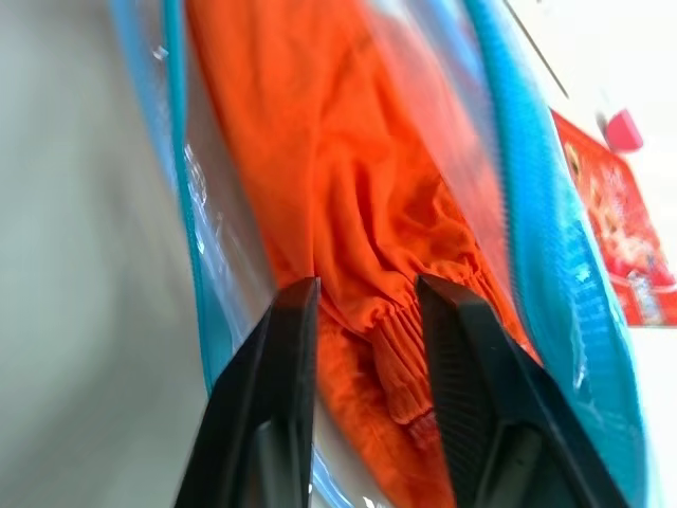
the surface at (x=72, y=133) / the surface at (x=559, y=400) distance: 14 centimeters
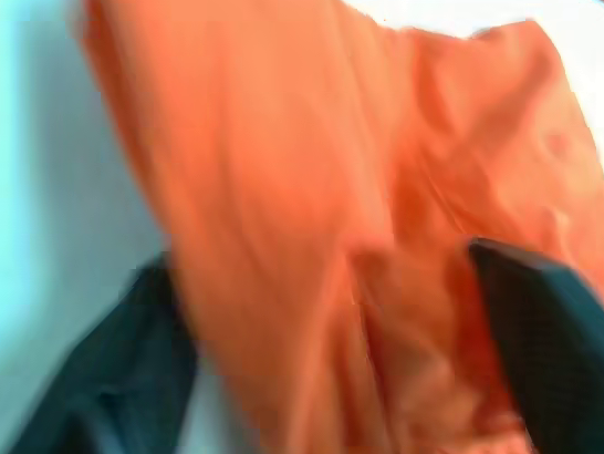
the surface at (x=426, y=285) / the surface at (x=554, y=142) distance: 7 centimeters
